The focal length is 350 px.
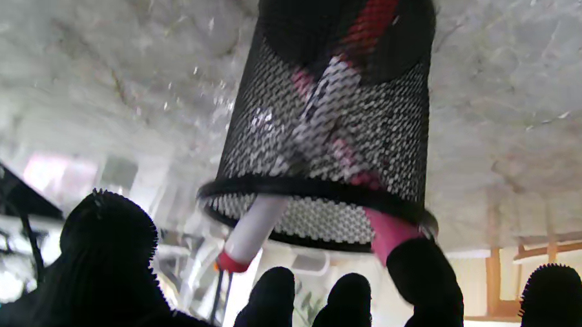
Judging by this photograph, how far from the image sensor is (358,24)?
0.123 m

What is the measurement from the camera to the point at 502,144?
234 millimetres

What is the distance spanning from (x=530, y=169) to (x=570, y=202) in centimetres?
9.1

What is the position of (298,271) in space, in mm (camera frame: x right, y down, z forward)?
(25, 347, 1109)

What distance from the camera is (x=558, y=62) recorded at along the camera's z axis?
0.159 m

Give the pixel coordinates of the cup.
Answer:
[328, 122]

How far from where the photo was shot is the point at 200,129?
1.021 feet

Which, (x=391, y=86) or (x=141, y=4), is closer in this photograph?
(x=391, y=86)

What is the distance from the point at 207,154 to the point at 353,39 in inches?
10.30

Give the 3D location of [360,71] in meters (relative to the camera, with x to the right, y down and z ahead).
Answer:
(0.024, -0.031, 0.120)

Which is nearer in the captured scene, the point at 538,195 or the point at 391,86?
the point at 391,86

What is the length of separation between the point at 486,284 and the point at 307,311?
580 millimetres

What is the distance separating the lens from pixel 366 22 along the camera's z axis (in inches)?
4.87

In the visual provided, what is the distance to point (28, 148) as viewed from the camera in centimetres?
45.0

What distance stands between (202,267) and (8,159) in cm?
127.1

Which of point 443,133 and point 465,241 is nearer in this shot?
point 443,133

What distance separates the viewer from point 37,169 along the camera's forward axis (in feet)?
1.783

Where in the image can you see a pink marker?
[387, 230]

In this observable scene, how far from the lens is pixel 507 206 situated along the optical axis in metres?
0.341
